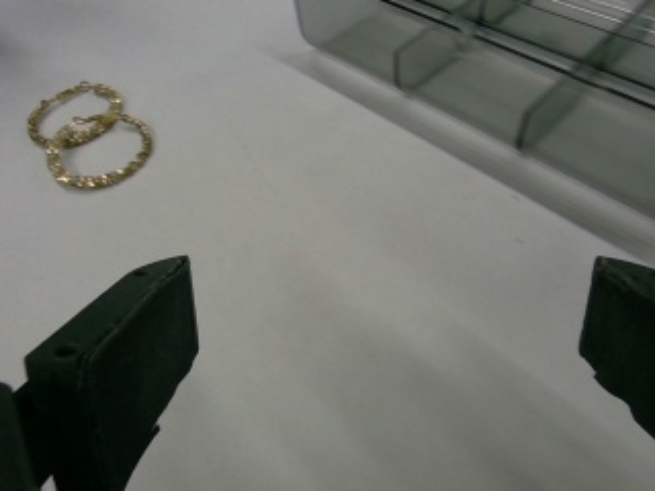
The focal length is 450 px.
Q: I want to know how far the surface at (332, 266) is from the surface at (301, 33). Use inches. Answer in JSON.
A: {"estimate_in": 5.6}
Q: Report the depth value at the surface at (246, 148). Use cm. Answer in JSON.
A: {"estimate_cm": 19.2}
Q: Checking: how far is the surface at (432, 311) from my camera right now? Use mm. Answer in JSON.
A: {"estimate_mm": 137}
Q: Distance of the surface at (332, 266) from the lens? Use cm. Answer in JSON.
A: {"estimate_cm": 15.1}
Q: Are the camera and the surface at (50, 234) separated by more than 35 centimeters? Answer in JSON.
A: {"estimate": false}
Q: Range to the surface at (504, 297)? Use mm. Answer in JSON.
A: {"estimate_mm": 137}
